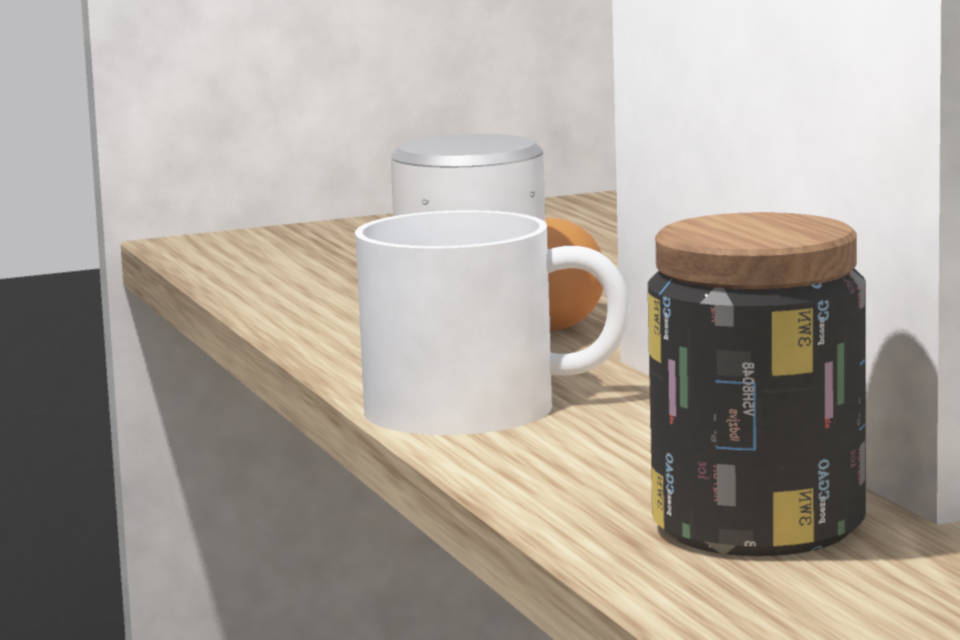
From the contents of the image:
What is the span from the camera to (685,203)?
3.788ft

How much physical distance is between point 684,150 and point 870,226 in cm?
16.8

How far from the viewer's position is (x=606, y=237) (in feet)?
5.077

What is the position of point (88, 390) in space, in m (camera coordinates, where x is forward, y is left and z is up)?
(4.533, 0.704, -0.127)

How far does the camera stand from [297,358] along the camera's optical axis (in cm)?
127.3

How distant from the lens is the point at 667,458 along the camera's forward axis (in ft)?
3.128

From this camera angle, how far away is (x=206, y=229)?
5.273 ft

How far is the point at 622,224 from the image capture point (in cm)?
122.4

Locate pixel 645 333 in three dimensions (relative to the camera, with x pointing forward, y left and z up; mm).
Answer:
(1213, -80, -6)

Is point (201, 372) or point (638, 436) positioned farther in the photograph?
point (201, 372)

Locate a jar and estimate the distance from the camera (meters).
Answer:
(757, 383), 0.925 meters

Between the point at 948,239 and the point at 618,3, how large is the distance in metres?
0.296

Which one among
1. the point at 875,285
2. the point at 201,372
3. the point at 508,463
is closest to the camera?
the point at 875,285

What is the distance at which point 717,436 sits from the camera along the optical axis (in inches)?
36.76

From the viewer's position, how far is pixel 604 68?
168.4cm

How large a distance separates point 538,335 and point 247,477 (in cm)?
55.3

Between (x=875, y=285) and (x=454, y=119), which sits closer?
(x=875, y=285)

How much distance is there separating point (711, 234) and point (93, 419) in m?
3.477
